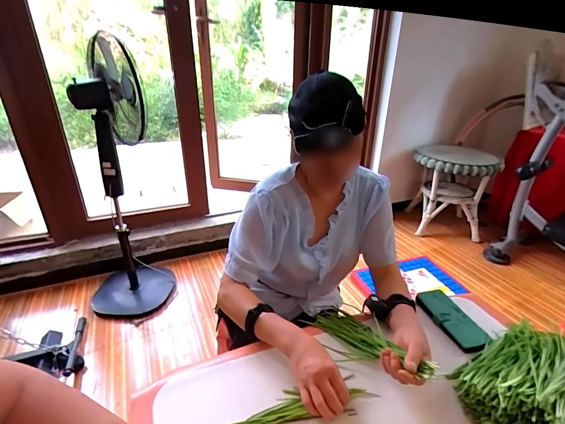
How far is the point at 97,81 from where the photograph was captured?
1.361 m

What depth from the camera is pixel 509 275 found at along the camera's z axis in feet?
7.519

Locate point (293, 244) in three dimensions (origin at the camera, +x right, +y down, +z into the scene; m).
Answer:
(0.027, 0.078, 0.769)

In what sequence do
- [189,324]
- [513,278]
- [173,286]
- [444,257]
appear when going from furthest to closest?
[444,257] → [513,278] → [173,286] → [189,324]

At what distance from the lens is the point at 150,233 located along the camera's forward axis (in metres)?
1.960

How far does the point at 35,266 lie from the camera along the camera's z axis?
5.986 feet

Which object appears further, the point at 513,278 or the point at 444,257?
the point at 444,257

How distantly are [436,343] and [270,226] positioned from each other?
43.7 centimetres

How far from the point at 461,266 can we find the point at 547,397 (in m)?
2.223

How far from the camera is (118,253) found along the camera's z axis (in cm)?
185.3

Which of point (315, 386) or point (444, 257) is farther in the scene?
point (444, 257)

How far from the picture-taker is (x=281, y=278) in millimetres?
827

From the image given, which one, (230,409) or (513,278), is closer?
(230,409)

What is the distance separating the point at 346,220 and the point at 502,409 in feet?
1.548

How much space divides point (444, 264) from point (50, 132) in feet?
8.870

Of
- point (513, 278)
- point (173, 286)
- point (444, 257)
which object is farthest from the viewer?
point (444, 257)

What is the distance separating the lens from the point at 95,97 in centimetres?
139.5

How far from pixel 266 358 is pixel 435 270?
1.885 m

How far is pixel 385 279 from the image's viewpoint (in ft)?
2.557

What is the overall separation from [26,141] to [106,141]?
0.574 meters

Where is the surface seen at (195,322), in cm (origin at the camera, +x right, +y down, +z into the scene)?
(-44.4, 56.2, 163.6)

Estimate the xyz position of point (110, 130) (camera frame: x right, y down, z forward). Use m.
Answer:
(-0.781, -0.372, 1.459)

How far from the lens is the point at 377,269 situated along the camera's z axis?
2.682 feet
